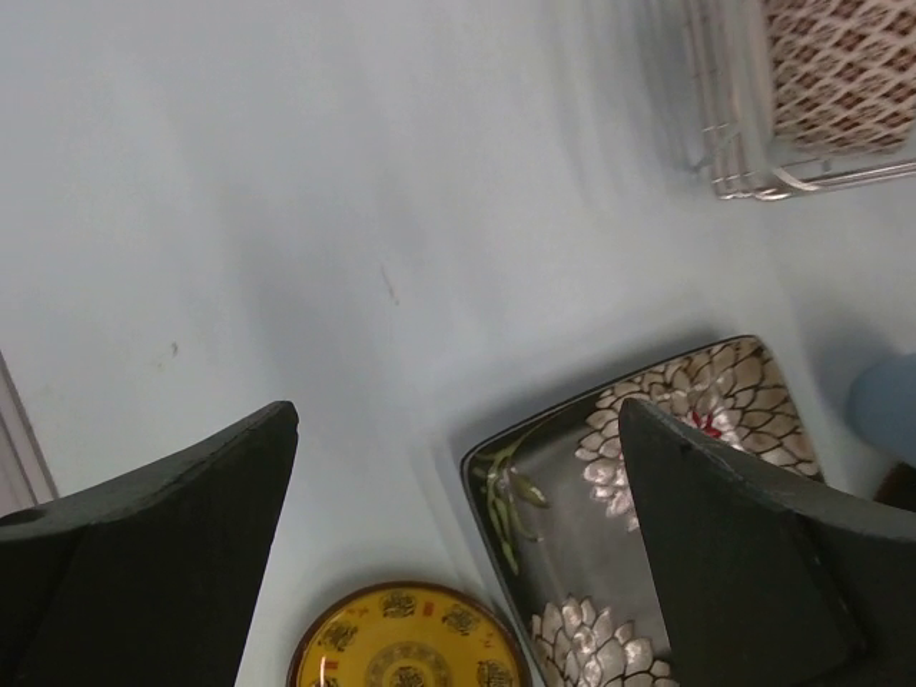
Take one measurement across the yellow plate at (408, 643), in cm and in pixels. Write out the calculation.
Actual size ≈ 12.5 cm
Edges: (305, 634), (510, 634)
Size in pixels = 510 − 305 = 205 px
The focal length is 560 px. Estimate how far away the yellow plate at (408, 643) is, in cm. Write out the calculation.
Distance = focal length × actual size ÷ size in pixels = 560 × 12.5 ÷ 205 = 34.1 cm
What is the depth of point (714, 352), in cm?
31.7
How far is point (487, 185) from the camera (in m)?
0.338
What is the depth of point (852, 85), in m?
0.220
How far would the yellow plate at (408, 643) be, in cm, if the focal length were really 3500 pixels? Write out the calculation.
Distance = focal length × actual size ÷ size in pixels = 3500 × 12.5 ÷ 205 = 213.4 cm
